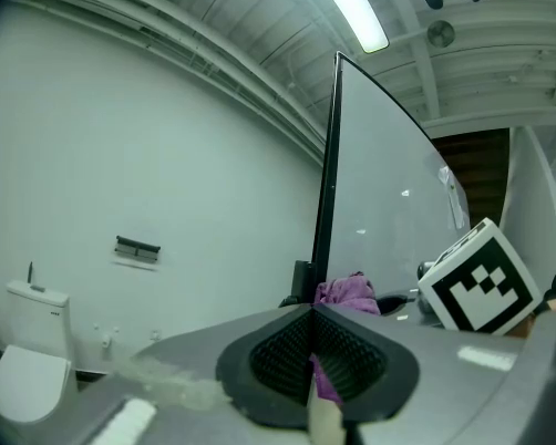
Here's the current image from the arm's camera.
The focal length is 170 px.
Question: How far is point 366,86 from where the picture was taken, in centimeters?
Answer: 34.2

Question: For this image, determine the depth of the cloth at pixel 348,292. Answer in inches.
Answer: 6.6

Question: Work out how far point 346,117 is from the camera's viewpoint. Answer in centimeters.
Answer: 28.2

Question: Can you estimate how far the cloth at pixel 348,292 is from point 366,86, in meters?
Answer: 0.510

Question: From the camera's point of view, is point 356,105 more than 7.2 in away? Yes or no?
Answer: Yes

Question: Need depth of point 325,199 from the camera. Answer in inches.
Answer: 9.3

